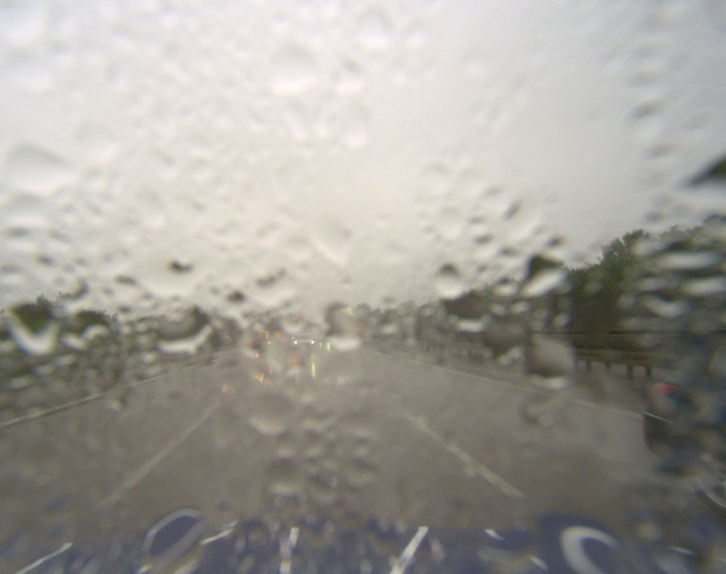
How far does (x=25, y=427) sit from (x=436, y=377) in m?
10.7

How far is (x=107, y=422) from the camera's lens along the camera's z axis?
6.54 meters

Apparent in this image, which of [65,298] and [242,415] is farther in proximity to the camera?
[65,298]

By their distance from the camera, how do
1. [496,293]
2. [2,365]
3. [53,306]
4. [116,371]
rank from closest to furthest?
1. [2,365]
2. [116,371]
3. [53,306]
4. [496,293]

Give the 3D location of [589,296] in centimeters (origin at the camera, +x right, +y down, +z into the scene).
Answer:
(2237, 147, 4386)

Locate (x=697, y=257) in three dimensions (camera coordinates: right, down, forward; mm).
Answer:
(25418, -1846, 35604)

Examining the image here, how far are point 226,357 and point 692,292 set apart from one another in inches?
1410

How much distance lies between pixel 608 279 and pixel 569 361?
1664 inches

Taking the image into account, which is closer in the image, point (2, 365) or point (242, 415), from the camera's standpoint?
point (242, 415)

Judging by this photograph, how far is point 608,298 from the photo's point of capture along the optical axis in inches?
1554

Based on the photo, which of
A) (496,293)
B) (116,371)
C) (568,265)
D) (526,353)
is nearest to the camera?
(526,353)

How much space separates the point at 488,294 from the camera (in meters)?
64.5

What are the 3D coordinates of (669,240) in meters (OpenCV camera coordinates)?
(24.01, -3.23, 36.56)

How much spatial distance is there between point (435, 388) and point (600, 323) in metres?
35.5

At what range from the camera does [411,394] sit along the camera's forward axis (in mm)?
9503

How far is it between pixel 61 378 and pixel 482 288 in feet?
209

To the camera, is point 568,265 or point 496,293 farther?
point 496,293

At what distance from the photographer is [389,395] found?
9.74 metres

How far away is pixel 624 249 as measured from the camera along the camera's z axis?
4185 cm

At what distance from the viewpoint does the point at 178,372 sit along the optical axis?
16.5 meters

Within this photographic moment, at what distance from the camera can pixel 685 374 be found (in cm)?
380

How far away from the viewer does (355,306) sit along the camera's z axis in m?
2.82

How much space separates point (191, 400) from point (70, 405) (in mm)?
3104
